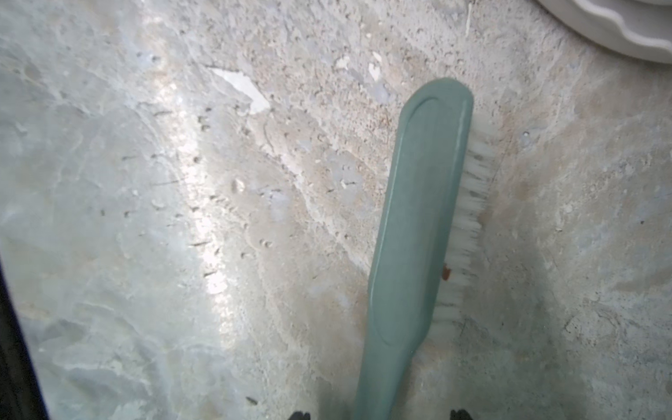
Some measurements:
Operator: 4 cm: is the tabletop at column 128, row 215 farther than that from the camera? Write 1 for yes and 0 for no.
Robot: 1
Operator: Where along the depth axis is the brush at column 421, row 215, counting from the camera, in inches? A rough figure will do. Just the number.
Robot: 4
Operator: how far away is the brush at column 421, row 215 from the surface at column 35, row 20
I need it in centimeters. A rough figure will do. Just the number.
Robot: 13
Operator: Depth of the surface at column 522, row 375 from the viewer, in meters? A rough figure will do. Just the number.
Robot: 0.12
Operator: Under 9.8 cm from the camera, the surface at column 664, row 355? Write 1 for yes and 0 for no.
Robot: 0
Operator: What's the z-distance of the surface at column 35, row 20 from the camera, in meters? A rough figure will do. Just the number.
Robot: 0.10
